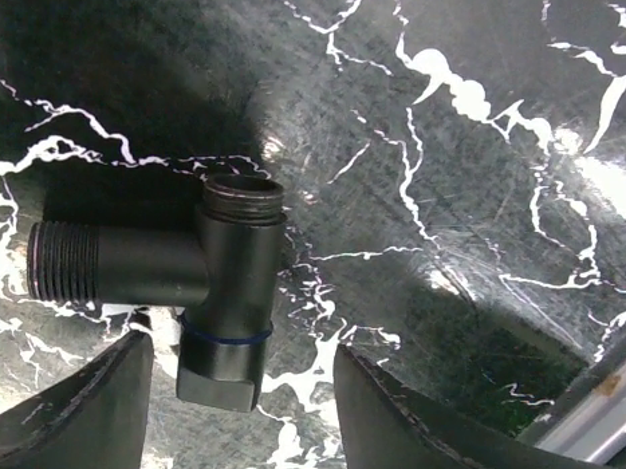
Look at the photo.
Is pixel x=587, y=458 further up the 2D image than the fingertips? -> No.
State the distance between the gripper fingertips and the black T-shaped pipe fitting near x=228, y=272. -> Something like 3.2 cm.
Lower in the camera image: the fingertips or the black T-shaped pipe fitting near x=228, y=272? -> In the camera image, the fingertips appear lower than the black T-shaped pipe fitting near x=228, y=272.
